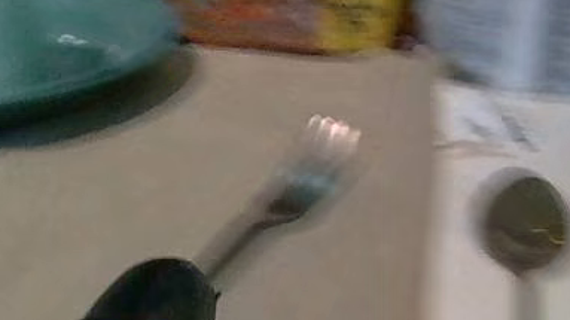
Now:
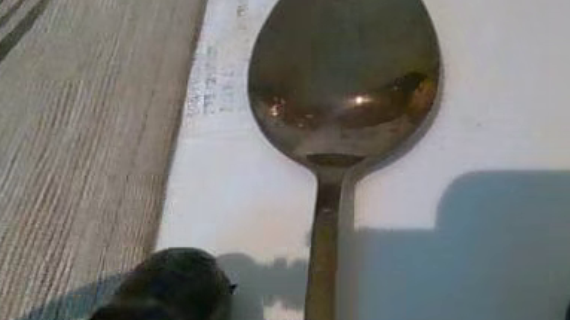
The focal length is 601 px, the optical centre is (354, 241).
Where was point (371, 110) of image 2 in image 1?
[541, 249]
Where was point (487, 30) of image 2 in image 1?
out of view
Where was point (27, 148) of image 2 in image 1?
[362, 238]
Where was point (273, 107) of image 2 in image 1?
[489, 241]
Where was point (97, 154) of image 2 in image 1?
[399, 246]
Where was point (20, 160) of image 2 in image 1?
[359, 242]
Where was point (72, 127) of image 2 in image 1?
[384, 233]
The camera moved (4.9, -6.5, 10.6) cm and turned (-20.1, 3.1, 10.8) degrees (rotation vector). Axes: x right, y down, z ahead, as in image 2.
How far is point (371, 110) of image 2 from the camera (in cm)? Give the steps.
In image 1: (541, 249)
Lens distortion: small
With the camera's turn undone = (541, 249) rotated by (20.1, -3.1, -10.8) degrees = (495, -2)
Shift in x = 495 - 371 = 124 px
Pixels from centre = 495 - 354 = 141 px
Depth = (focal length · move right - pixels from centre · move ahead) / shift = (601 · 4.9 - 141 · 10.6) / 124 = (2944.9 - 1494.6) / 124 = 1450.3 / 124 = 11.7 cm
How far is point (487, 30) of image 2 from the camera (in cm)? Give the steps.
In image 1: out of view, so can't triangulate
Depth by eye ≈ 13.6 cm
